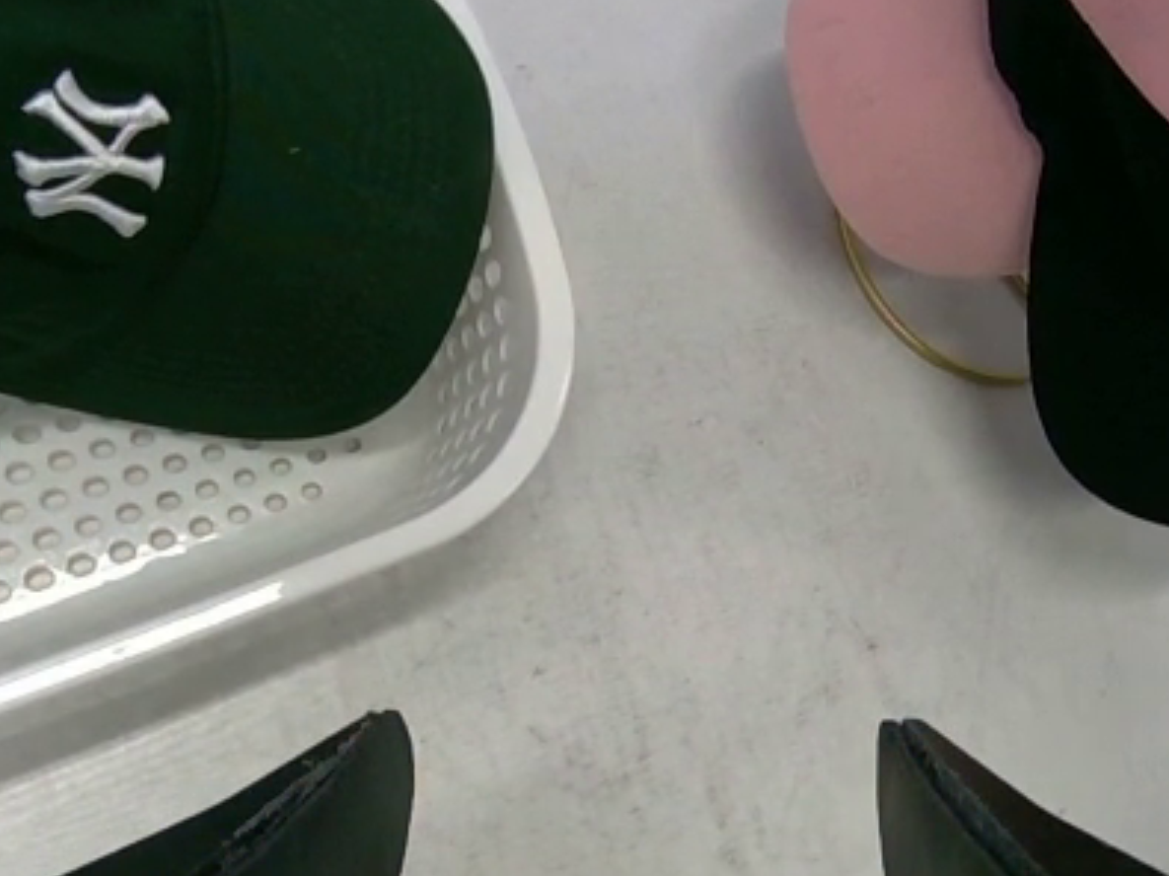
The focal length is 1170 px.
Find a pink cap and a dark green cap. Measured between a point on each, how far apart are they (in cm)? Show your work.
Pink cap: at (924, 155), depth ≈ 40.0 cm
Dark green cap: at (122, 149), depth ≈ 26.7 cm
Gap in the image plane ≈ 21.9 cm
Depth gap = 40.0 − 26.7 = 13.3 cm
Total distance = √(gap in the image plane² + depth gap²) = √(21.9² + 13.3²) = 25.6 cm
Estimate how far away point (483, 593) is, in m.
0.400
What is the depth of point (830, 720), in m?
0.447
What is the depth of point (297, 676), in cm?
37.0
